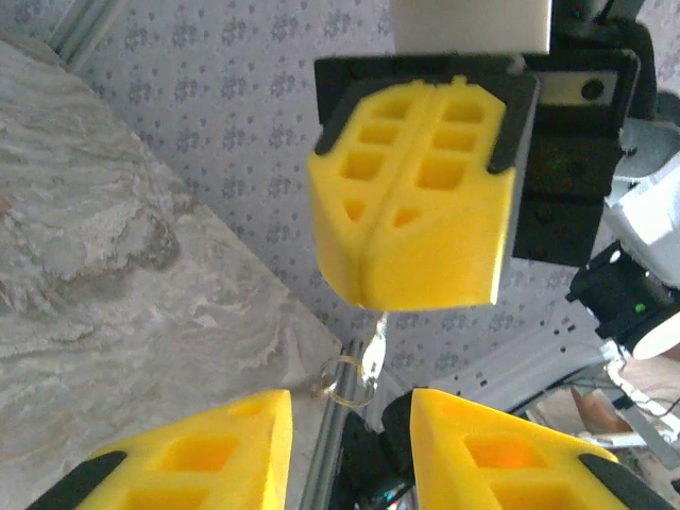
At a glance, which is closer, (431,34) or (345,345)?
(431,34)

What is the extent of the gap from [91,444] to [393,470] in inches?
12.44

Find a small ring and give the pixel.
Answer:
(342, 383)

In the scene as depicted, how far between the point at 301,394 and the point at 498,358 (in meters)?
0.262

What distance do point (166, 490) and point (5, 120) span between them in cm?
58.9

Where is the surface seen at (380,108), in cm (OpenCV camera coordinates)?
(1.0, -4.0, 11.4)

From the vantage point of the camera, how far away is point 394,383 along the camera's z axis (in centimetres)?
80.3

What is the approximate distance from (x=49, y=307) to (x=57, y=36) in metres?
0.565

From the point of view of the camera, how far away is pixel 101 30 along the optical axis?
705 mm

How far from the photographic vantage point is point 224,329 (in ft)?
1.734

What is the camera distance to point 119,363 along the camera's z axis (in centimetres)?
38.0

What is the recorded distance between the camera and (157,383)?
1.307 feet

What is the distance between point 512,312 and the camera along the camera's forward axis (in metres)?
0.768

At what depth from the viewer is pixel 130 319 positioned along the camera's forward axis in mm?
424

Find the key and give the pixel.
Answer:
(372, 356)

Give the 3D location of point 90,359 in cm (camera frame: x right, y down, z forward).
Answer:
(-22.2, 9.1, 36.1)

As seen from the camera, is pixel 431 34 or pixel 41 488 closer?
pixel 431 34

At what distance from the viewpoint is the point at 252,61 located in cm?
69.9

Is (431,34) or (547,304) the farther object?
(547,304)
